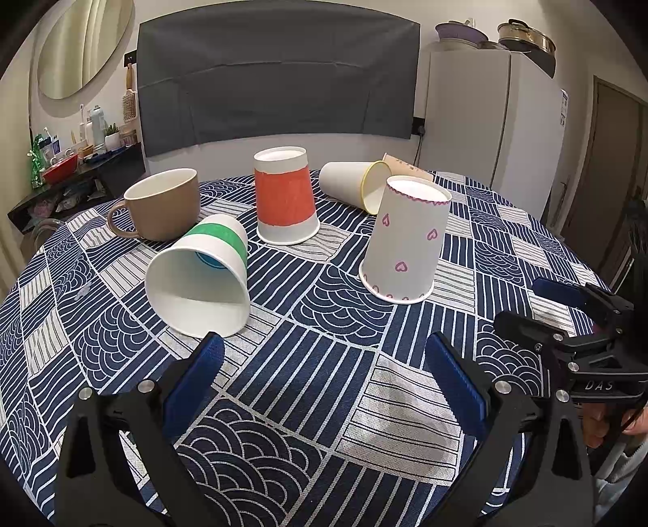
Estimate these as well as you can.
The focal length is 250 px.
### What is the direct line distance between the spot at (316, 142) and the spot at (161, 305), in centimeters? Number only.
94.8

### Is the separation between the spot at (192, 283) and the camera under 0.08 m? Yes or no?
no

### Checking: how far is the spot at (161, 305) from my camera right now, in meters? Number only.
0.152

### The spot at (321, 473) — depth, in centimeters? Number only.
9.8

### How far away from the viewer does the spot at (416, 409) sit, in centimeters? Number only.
12.8

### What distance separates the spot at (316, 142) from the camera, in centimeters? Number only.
93.4

